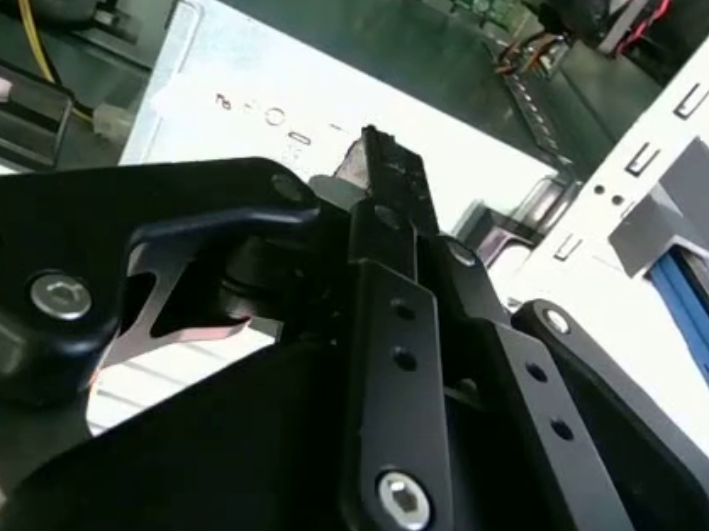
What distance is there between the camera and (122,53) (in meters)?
0.35

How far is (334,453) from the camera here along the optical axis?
73 millimetres

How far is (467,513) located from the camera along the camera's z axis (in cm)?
8.0

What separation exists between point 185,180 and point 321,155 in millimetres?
119

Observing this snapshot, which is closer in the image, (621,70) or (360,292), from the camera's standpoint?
(360,292)

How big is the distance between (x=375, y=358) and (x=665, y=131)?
0.16m

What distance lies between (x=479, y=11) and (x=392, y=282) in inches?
10.55

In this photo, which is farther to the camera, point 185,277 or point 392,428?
point 185,277

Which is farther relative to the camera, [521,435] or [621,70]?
[621,70]

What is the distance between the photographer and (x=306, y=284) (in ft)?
0.38

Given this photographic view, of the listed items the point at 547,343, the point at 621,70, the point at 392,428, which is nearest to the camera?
the point at 392,428

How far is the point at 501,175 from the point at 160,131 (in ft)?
0.38

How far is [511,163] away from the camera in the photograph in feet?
0.73

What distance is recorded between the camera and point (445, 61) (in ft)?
0.87

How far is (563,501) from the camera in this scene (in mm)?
76

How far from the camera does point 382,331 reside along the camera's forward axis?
9.0 centimetres

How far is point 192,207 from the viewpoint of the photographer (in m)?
0.10

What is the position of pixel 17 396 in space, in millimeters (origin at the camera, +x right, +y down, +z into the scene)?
(-37, 15, 74)

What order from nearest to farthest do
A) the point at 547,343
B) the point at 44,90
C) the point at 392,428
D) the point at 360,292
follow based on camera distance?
the point at 392,428 → the point at 360,292 → the point at 547,343 → the point at 44,90

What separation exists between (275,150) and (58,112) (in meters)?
0.07

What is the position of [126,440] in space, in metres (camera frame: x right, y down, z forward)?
(-0.023, 0.018, 0.069)

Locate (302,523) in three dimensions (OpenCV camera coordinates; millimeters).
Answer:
(-5, 26, 70)
